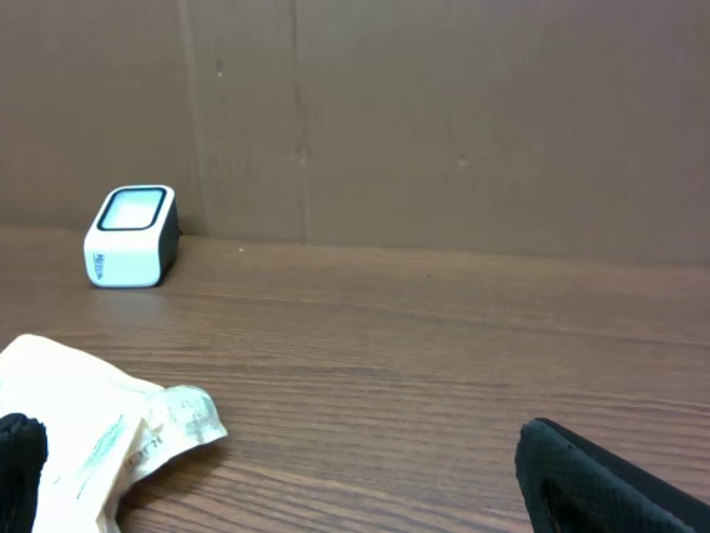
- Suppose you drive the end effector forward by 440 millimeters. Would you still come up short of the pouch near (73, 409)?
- no
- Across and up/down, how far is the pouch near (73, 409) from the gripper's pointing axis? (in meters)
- 0.150 meters left and 0.155 meters down
